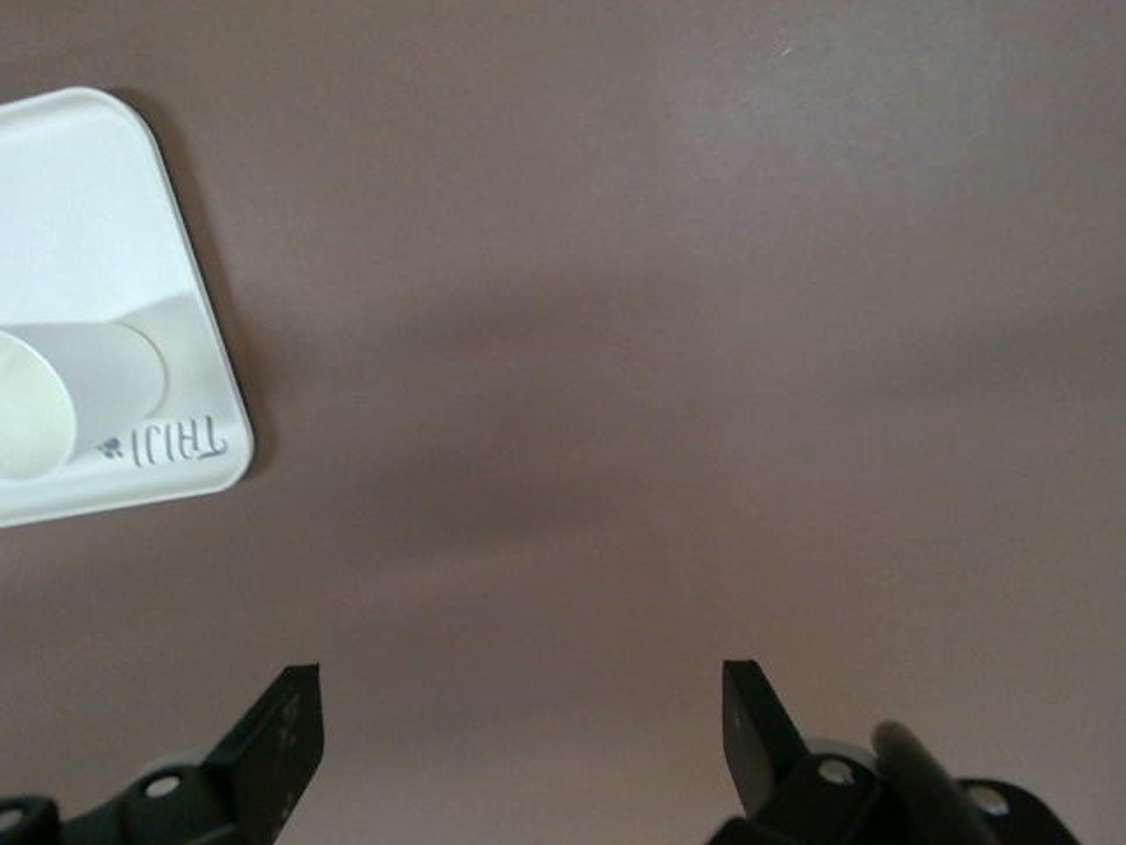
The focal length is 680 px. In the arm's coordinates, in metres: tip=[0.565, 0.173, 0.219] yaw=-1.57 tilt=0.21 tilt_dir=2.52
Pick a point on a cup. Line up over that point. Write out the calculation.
Cup: pixel (80, 382)
Spot straight below the gripper: (591, 421)
Error right in the image ≈ -0.237 m
Error up in the image ≈ 0.035 m
Image right, in the arm's axes = (cos(yaw), sin(yaw)) = (cos(-1.57), sin(-1.57)) = (0.001, -1.000)
Image up, in the arm's axes = (-sin(yaw), cos(yaw)) = (1.000, 0.001)
Move = error right × image right + error up × image up = -0.237 × (0.001, -1.000) + 0.035 × (1.000, 0.001) = (0.035, 0.237) m
New position = tip + move = (0.565, 0.173) + (0.035, 0.237) = (0.600, 0.410) m
Length of the move = √(0.035² + 0.237²) = 0.240 m
Already lined up (within 0.02 m)? 0.240 ≥ 0.02, so no
